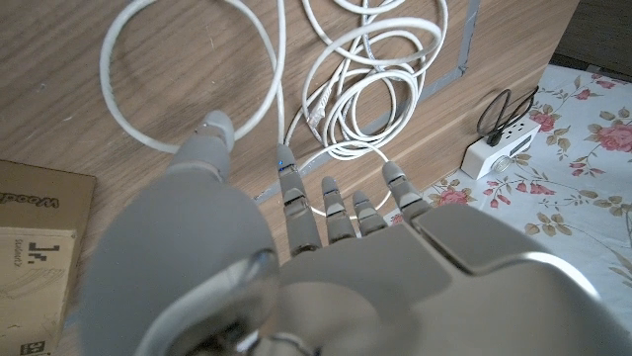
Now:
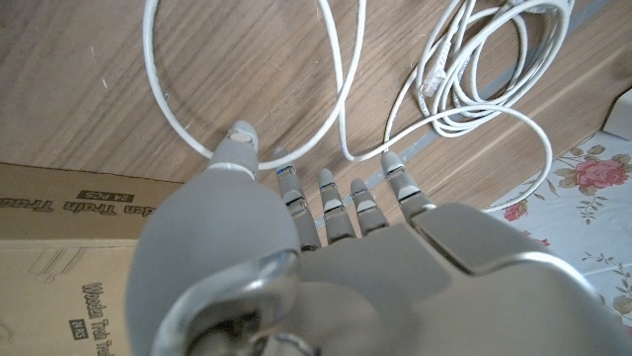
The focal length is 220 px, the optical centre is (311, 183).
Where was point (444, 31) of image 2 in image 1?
[328, 79]
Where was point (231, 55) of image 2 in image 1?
[121, 63]
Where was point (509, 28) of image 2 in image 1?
[381, 85]
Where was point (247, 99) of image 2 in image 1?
[140, 103]
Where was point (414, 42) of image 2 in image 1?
[303, 82]
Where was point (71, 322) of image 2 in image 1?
out of view
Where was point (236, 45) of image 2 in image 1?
[126, 56]
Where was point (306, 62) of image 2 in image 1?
[202, 82]
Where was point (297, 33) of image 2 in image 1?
[192, 56]
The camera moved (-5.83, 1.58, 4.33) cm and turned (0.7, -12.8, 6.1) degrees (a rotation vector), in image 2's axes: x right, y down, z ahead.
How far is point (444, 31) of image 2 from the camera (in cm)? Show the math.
Match in image 1: (328, 79)
Lens distortion: small, but non-square pixels can throw off triangulation
Depth ≈ 20.3 cm
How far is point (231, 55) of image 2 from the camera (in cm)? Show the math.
Match in image 1: (121, 63)
Lens distortion: small, but non-square pixels can throw off triangulation
Depth ≈ 16.3 cm
